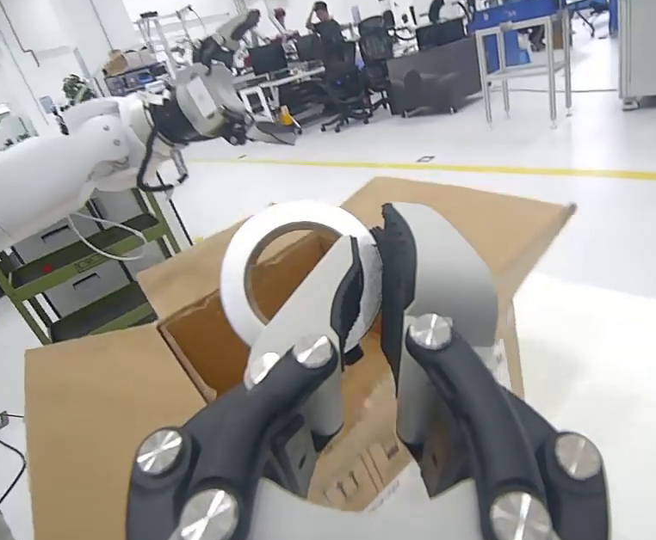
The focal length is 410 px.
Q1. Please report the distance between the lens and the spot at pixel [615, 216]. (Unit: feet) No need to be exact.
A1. 5

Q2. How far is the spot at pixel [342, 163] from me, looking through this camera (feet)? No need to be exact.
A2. 11

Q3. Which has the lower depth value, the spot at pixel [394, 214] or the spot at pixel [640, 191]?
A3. spot at pixel [394, 214]

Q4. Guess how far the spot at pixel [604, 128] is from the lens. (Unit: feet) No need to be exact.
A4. 8

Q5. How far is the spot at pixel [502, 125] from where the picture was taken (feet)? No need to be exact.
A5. 10

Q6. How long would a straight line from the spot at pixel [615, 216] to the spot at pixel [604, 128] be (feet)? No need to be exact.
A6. 4

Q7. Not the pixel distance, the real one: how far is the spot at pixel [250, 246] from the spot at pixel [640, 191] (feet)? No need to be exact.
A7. 7

